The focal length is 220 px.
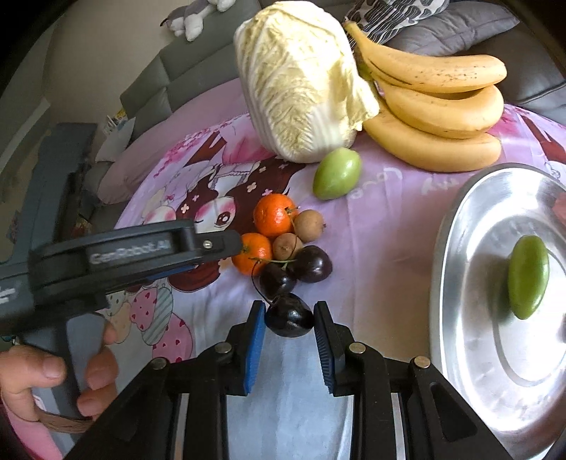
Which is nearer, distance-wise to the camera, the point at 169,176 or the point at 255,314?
the point at 255,314

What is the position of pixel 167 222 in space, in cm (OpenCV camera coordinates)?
(-5.3, -1.2, 8.6)

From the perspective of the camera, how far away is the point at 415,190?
0.530 feet

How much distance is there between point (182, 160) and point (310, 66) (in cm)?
35.5

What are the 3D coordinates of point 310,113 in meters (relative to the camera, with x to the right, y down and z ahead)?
(0.019, -0.110, 0.150)

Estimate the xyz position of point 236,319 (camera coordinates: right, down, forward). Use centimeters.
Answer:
(-4.3, 6.0, 17.5)

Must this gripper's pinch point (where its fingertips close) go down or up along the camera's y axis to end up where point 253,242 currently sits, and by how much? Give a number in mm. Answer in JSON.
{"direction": "up", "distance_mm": 42}

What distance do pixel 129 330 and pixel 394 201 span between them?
34.2 cm

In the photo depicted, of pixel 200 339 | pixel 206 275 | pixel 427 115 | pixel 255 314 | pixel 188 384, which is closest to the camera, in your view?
pixel 188 384

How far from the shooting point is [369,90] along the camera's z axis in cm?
11.6

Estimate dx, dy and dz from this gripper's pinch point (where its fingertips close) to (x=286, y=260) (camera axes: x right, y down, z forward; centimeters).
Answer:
(-0.2, -2.8, 3.9)

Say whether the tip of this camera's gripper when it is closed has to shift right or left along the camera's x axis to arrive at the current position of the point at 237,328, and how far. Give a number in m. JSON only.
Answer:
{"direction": "left", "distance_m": 0.025}

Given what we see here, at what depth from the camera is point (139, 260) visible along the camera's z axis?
7.4 cm

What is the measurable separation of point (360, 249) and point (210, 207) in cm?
19.2

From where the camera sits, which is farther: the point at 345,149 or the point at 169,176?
the point at 169,176

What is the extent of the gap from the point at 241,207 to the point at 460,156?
23.9 centimetres

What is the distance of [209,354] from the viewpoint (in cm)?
7.5

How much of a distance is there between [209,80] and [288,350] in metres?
1.289

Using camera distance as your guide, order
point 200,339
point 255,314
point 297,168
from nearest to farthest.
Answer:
point 255,314, point 200,339, point 297,168

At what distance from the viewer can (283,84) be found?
12.9 cm

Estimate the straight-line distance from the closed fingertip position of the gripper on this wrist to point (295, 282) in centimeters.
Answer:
3.7

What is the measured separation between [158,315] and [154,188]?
28.5 centimetres

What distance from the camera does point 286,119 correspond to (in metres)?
0.162

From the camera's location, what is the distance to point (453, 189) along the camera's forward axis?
147mm

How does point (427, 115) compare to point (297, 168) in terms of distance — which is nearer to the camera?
point (427, 115)

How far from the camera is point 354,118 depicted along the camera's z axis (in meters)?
0.134

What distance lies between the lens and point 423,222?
0.480 ft
